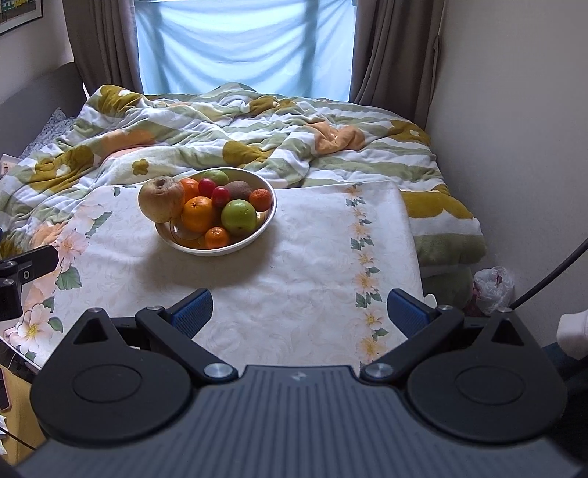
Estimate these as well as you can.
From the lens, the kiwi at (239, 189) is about 0.417 m away.
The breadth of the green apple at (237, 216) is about 0.051 m.
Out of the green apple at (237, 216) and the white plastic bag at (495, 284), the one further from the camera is the white plastic bag.
